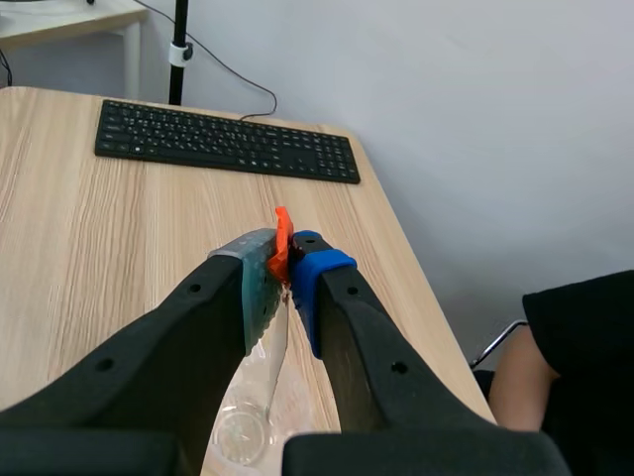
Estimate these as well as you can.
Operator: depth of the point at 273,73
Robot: 0.795 m.
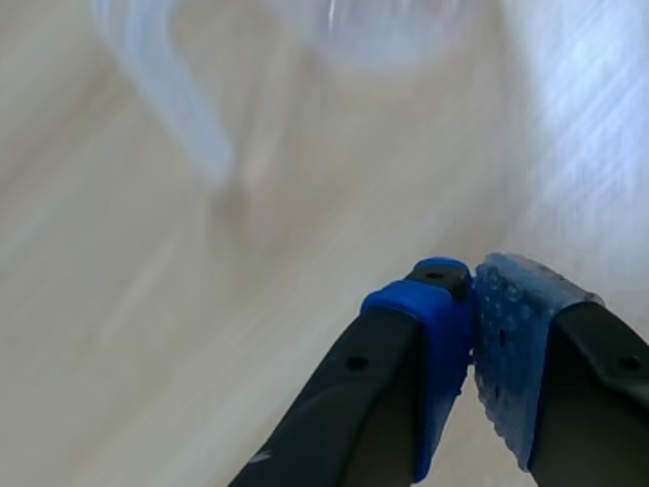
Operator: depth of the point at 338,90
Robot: 0.265 m.
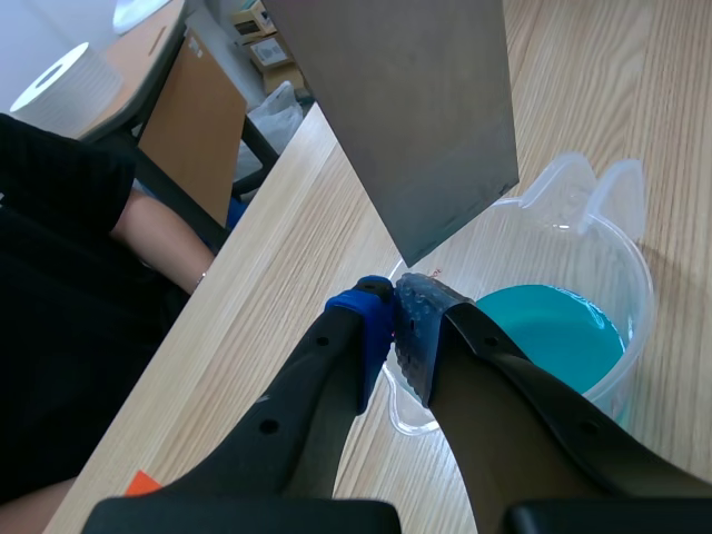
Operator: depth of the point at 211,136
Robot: 1.290 m.
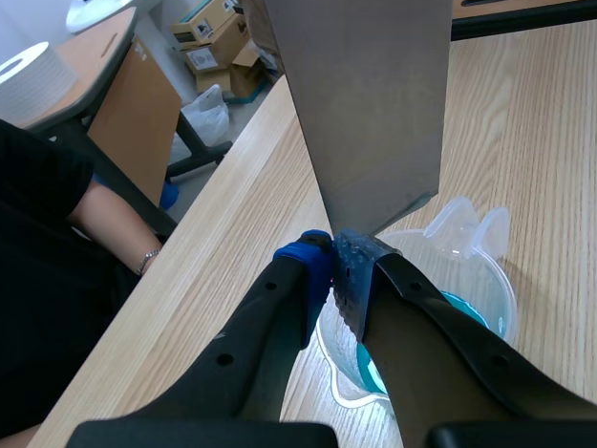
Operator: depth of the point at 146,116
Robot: 1.294 m.
